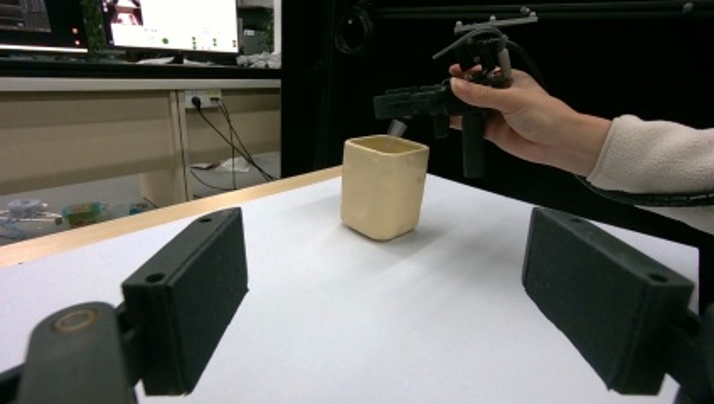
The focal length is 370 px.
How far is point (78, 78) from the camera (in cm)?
93.9
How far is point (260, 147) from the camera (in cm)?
186.3
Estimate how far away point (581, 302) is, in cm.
8.2
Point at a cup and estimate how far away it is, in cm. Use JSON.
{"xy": [384, 159], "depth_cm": 39.6}
